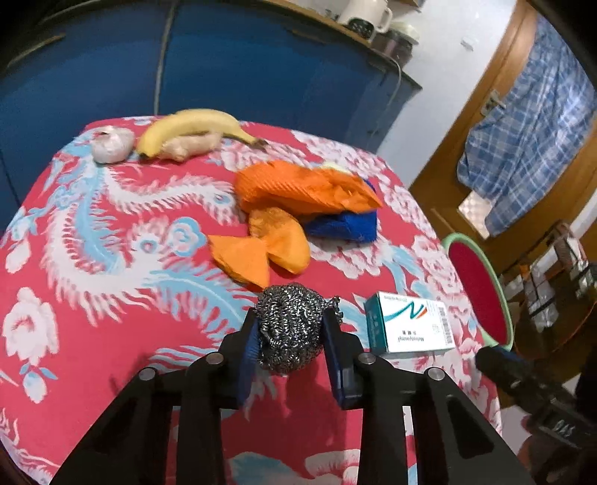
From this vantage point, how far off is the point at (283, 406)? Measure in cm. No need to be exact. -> In this image, the depth of the point at (283, 406) is roughly 12 cm.
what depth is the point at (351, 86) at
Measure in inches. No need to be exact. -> Seen from the camera, the point at (351, 86) lies at a depth of 26 in.
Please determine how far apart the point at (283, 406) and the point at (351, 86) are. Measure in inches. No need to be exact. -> The point at (283, 406) and the point at (351, 86) are 36 in apart.
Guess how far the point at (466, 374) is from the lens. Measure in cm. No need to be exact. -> The distance from the camera to the point at (466, 374) is 17 cm.
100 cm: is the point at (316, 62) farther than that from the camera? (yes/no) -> no
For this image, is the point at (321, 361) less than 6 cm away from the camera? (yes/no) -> no
